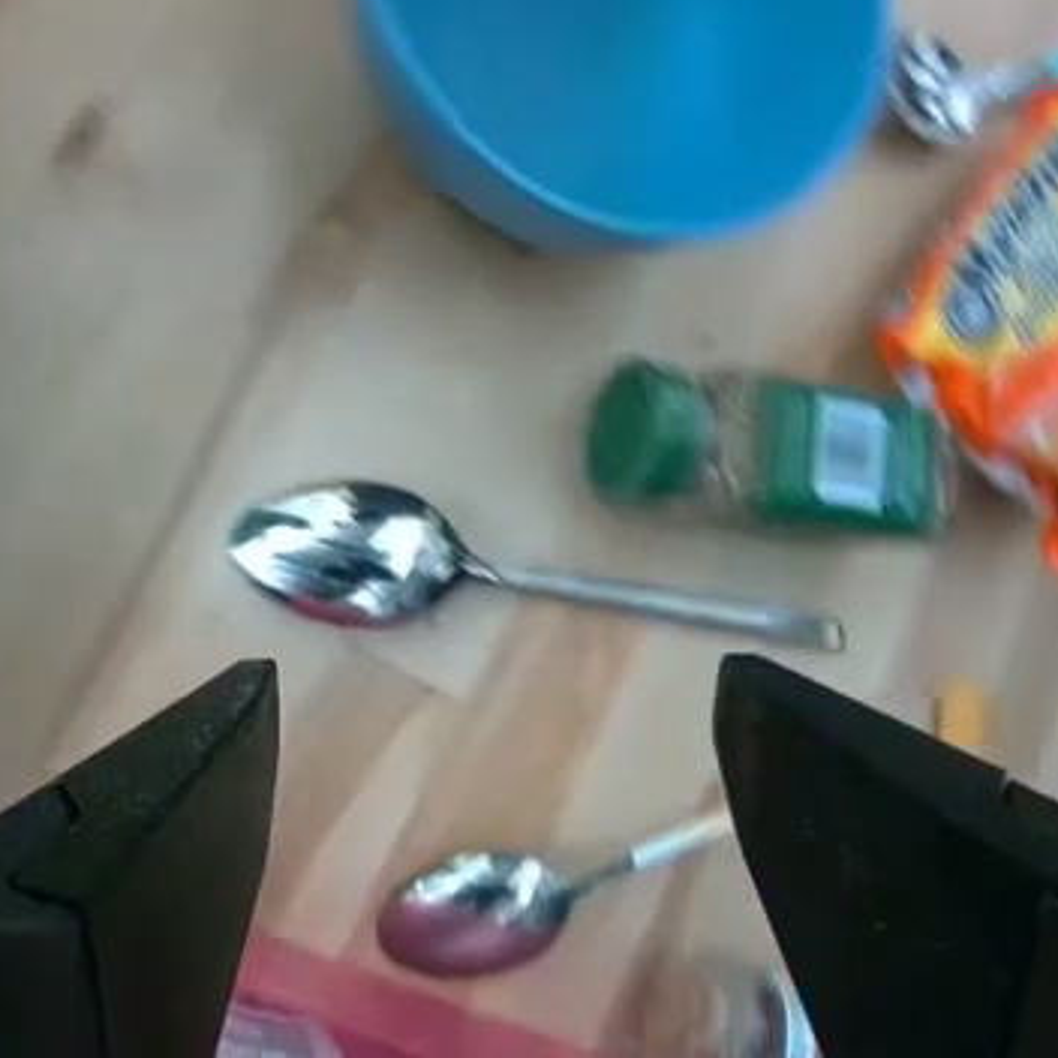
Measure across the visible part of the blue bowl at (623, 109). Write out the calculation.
Real size ≈ 12.7 cm
Edge pixels: (392, 114), (873, 114)
Size in the image = 873 - 392 = 481 px
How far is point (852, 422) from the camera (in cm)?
28.3
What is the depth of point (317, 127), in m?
0.284
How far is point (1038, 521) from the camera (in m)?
0.357
